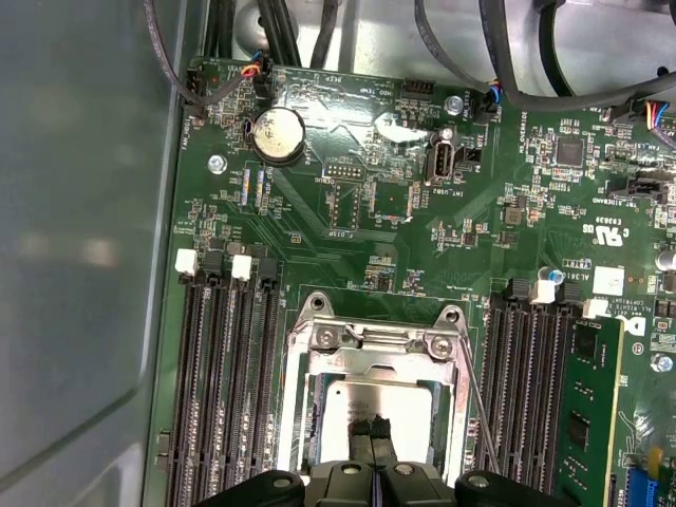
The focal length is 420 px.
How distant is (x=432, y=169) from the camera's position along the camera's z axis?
163mm

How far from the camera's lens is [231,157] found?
0.561ft

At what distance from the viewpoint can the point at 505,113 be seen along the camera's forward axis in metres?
0.18

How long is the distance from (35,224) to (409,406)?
0.450 ft

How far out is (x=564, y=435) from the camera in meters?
0.17

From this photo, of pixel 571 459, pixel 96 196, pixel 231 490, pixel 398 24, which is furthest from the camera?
pixel 398 24

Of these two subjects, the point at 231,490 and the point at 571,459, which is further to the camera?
the point at 571,459

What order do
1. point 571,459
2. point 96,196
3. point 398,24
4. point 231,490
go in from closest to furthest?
point 231,490, point 96,196, point 571,459, point 398,24

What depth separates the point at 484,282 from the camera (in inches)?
6.88

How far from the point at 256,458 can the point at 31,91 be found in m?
0.14

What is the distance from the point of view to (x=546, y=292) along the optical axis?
15.7cm

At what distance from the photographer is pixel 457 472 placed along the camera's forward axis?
6.78 inches

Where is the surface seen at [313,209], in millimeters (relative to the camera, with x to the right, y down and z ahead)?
(-10, -20, 172)

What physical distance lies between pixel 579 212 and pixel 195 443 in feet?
0.61

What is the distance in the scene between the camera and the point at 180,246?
17.0cm

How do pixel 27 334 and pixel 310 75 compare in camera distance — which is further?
pixel 310 75

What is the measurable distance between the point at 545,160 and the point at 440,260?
6.2cm

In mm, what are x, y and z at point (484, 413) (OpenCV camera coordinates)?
(61, 64, 172)

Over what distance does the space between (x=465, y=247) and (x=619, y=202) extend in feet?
0.23

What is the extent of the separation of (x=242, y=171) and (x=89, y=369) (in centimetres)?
9.0

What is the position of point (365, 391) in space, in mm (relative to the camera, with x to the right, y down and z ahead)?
(12, 52, 164)

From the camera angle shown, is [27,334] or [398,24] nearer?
[27,334]

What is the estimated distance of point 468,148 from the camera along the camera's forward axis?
0.17 meters
